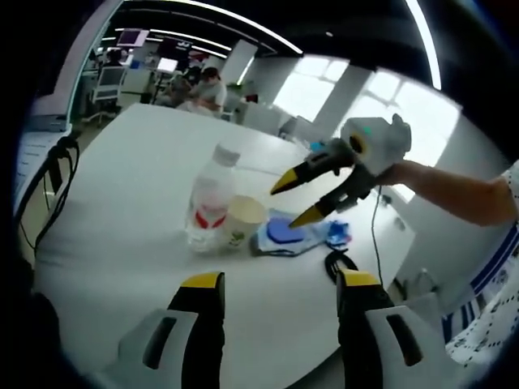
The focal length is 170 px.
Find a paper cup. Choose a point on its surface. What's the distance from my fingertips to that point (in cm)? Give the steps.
Where the fingertips would meet: pixel (272, 266), depth ≈ 12.4 cm
Paper cup: pixel (247, 212), depth ≈ 27.0 cm
Ahead = object depth - fingertip depth = 27.0 - 12.4 = 14.6 cm
Right of the fingertips ≈ -4.3 cm
Down from the fingertips ≈ -3.1 cm
Total distance = √(ahead² + right² + down²) = √(14.6² + (-4.3)² + (-3.1)²) = 15.5 cm
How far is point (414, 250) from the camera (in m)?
1.726
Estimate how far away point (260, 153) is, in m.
0.778
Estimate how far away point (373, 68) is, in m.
2.074
